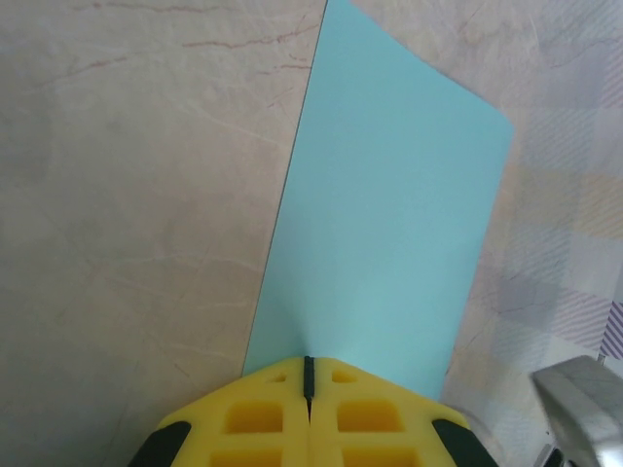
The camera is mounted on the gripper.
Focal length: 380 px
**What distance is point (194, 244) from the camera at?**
2.6 in

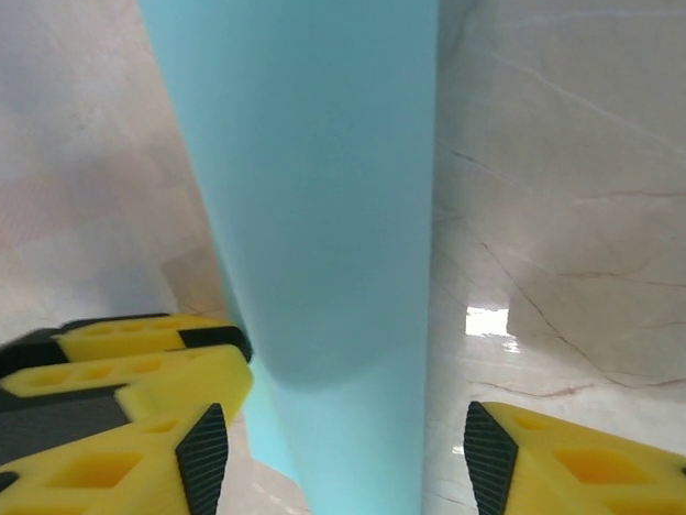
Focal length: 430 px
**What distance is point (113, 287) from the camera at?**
7.6 in

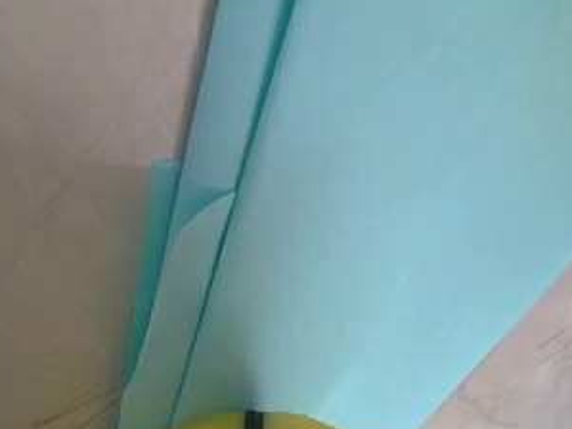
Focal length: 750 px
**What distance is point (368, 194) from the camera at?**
3.6 in

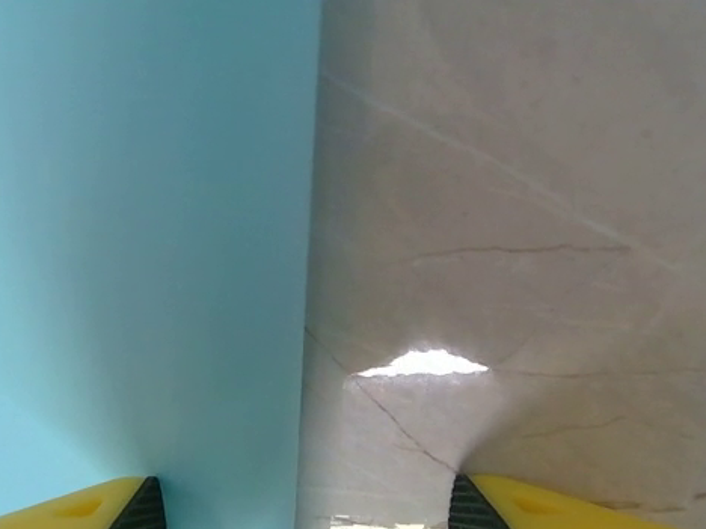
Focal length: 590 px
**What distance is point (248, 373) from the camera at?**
3.7 in

